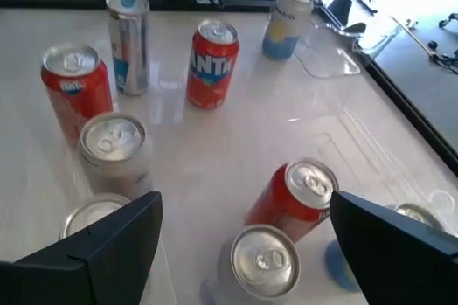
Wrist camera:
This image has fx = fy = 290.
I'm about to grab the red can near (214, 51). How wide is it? Around 6.2cm, I'd say.
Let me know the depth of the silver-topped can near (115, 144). It's roughly 24.9cm from the lens.
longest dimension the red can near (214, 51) 12.3cm or so.
